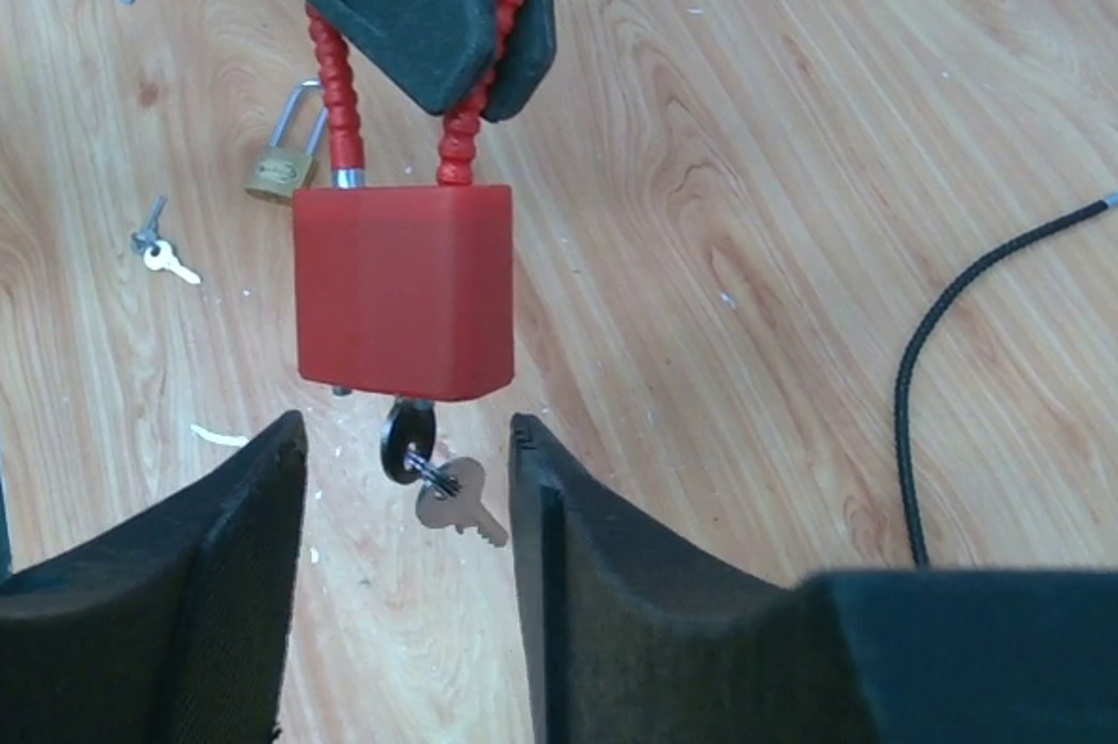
> At what distance from the camera does the key @ 159,255 appear?
a: 0.256 m
b: 0.418 m
b: 0.418 m
> In the actual world, the key @ 159,255 is how far from the lock @ 403,248?
a: 0.116 m
b: 0.334 m
c: 0.569 m
d: 0.197 m
b: 0.334 m
> What's the distance to the lock @ 403,248 from the camera position?
a: 0.512 m
b: 0.116 m
c: 0.244 m
d: 1.077 m
b: 0.116 m
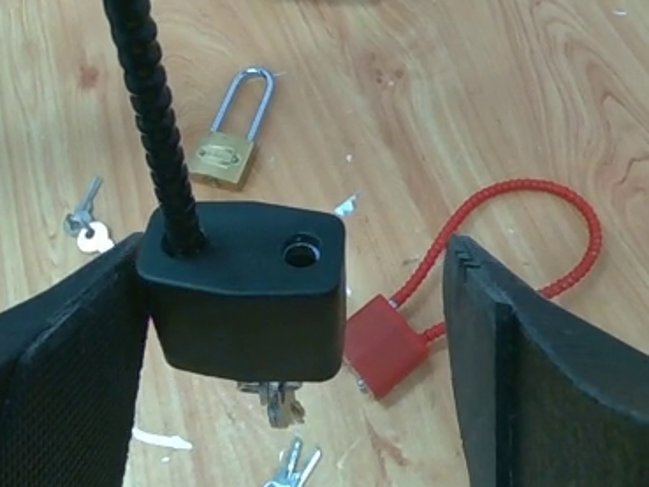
> At what distance from the camera does the black plastic lock block appear?
a: 0.033 m
b: 0.079 m
c: 0.051 m
d: 0.123 m
d: 0.123 m
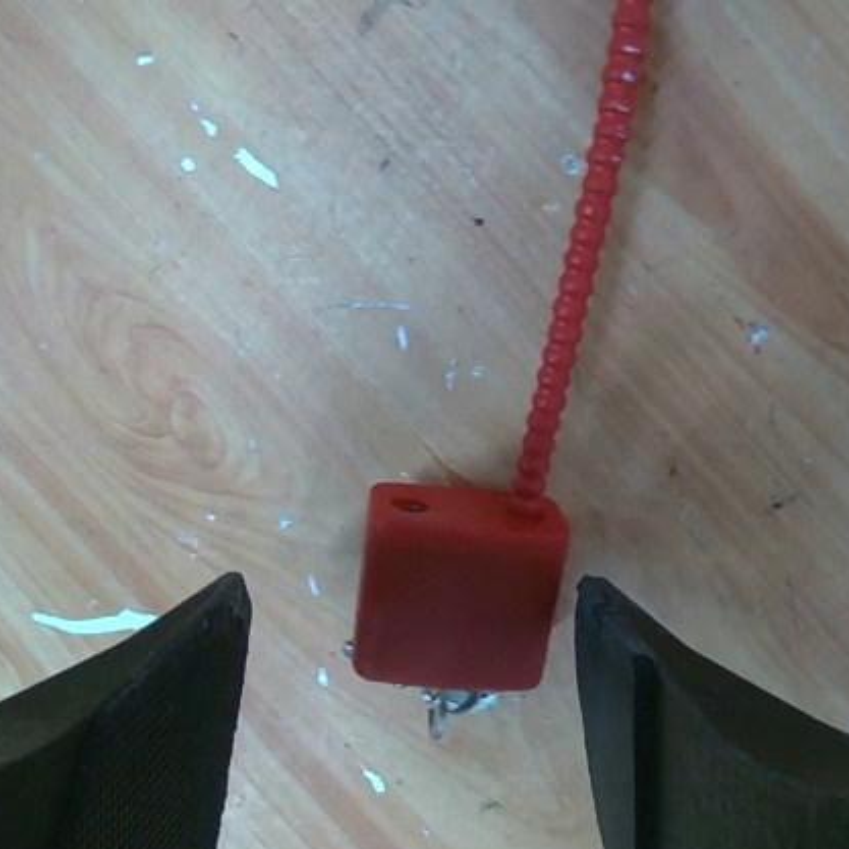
> At what distance from the camera does the red plastic lock block appear?
a: 0.226 m
b: 0.581 m
c: 0.362 m
d: 0.141 m
d: 0.141 m
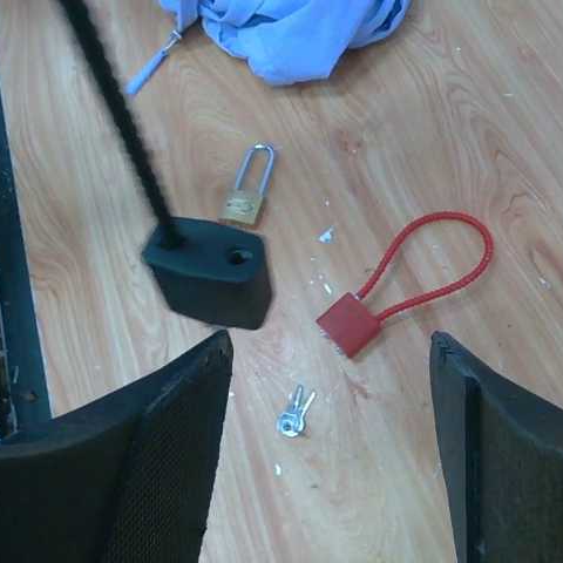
> At what distance from the camera does the black plastic lock block appear?
a: 0.217 m
b: 0.133 m
b: 0.133 m
